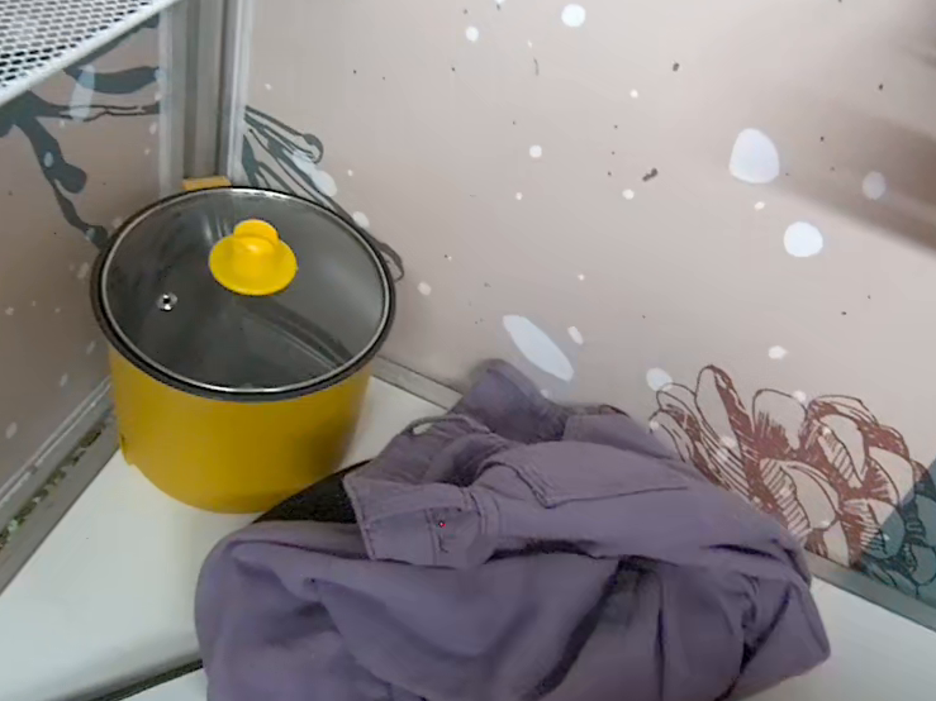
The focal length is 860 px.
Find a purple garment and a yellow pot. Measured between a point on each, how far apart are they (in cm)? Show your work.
Purple garment: at (489, 583), depth ≈ 43.0 cm
Yellow pot: at (242, 423), depth ≈ 46.2 cm
Offset in the image plane ≈ 15.0 cm
Depth offset = 46.2 − 43.0 = 3.2 cm
Total distance = √(offset in the image plane² + depth offset²) = √(15.0² + 3.2²) = 15.3 cm
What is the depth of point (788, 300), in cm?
55.9
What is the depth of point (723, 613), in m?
0.47
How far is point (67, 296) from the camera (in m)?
0.55
